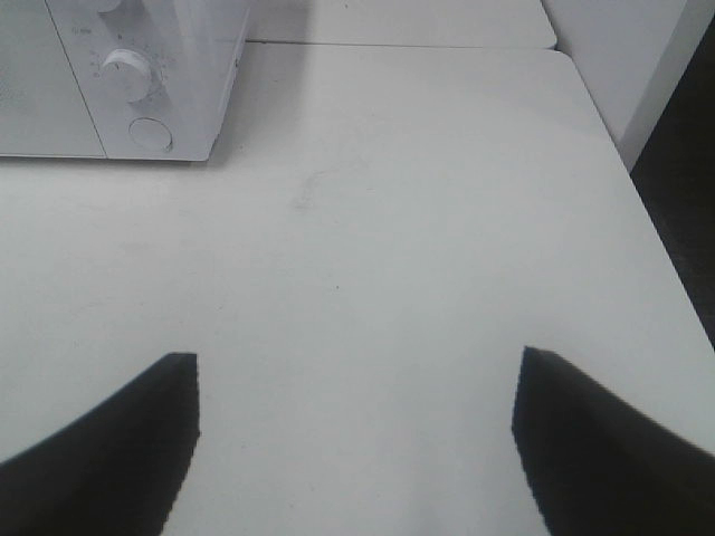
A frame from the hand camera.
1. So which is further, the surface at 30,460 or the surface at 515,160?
the surface at 515,160
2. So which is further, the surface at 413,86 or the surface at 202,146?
the surface at 413,86
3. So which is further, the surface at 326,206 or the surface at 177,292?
the surface at 326,206
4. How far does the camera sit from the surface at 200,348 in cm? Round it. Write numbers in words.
forty-one centimetres
